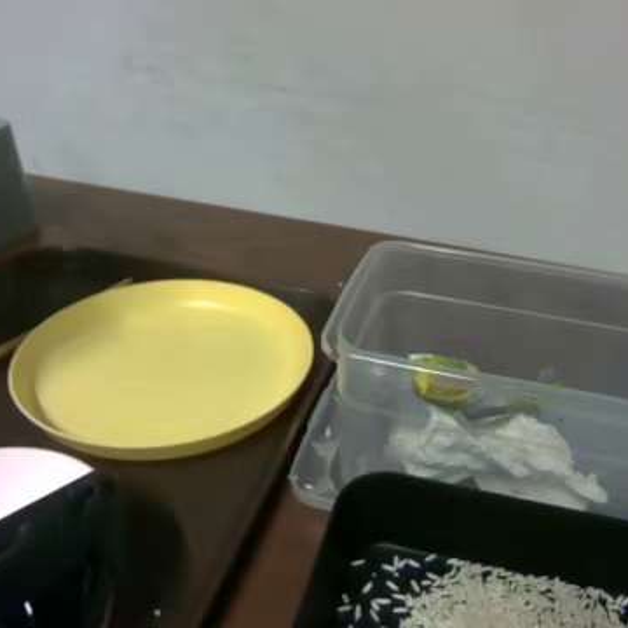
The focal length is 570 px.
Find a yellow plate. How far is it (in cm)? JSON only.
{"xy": [159, 368], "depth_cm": 37.8}
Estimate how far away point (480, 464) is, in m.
0.28
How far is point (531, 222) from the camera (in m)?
0.58
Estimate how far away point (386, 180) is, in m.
0.59
